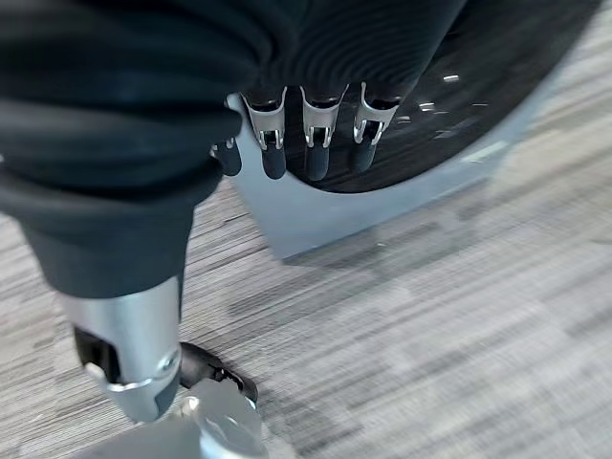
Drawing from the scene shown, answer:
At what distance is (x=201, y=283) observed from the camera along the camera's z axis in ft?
2.412

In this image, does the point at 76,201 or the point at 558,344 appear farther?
the point at 558,344

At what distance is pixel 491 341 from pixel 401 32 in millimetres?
684

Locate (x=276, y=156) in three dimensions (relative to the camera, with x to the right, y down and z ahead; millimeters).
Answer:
(-8, -49, 168)

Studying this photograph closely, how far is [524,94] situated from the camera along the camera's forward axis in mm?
433

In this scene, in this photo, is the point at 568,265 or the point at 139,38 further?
the point at 568,265

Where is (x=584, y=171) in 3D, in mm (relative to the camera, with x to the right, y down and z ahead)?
(684, -169, 700)

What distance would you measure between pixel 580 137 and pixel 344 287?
0.697 metres

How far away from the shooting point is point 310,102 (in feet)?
0.406

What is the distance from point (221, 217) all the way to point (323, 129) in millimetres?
696

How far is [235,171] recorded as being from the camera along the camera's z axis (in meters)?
0.170

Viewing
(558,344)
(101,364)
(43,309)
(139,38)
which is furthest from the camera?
(43,309)

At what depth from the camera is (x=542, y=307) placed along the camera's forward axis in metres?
0.606

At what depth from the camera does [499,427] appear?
54.3 cm

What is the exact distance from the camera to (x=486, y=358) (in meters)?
0.587

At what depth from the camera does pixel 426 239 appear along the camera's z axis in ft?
2.273

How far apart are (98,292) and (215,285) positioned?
68.7 cm

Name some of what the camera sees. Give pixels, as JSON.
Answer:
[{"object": "washing machine", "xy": [382, 183]}]
